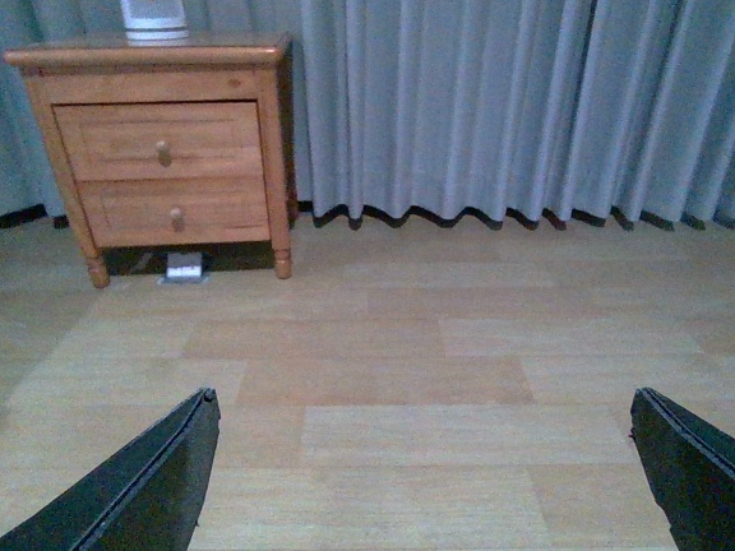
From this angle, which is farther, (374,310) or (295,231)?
(295,231)

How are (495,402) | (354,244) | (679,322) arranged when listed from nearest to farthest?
(495,402) → (679,322) → (354,244)

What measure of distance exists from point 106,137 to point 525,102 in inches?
36.17

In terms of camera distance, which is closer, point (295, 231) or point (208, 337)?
point (208, 337)

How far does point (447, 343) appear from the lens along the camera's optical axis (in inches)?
40.08

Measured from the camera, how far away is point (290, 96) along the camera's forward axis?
1.19 metres

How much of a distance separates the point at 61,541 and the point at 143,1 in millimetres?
1157

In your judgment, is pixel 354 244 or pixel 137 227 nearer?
pixel 137 227

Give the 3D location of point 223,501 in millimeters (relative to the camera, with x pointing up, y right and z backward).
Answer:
(-317, -201, -701)

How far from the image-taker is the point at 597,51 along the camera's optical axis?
113.2 cm

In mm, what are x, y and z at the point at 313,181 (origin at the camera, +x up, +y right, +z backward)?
(237, -137, -1305)

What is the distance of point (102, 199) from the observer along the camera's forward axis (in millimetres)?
1047

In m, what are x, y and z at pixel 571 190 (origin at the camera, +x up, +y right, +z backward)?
(0.224, 0.537, -1.332)

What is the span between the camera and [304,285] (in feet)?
3.98

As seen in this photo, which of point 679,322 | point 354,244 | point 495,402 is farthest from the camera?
point 354,244

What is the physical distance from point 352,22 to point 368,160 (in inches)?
12.20

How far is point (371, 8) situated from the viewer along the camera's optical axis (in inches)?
42.72

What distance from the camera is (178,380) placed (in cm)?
93.4

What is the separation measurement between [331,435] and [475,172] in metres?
0.80

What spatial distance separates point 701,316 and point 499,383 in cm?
52.7

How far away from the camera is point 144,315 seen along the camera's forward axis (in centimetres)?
111.8

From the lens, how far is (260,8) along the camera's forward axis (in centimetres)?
109.9

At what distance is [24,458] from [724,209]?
1.62 metres
